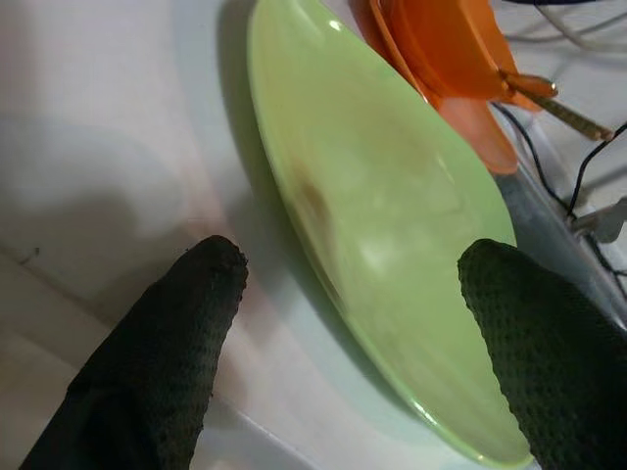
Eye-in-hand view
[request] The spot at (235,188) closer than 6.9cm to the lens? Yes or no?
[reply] No.
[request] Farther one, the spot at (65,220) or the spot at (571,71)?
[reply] The spot at (571,71).
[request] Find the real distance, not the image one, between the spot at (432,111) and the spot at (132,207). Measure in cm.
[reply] 21.5cm.
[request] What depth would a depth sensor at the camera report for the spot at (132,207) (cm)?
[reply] 9.6cm.
